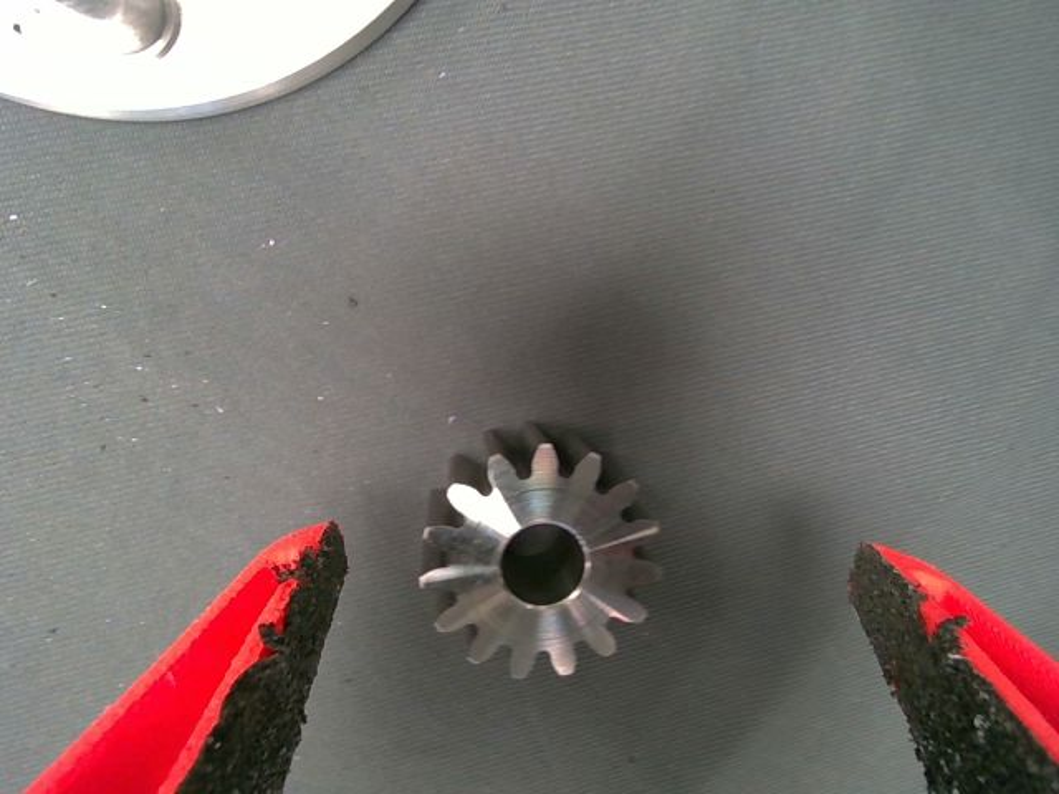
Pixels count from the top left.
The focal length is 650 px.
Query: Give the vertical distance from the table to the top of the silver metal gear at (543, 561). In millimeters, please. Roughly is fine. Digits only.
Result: 22
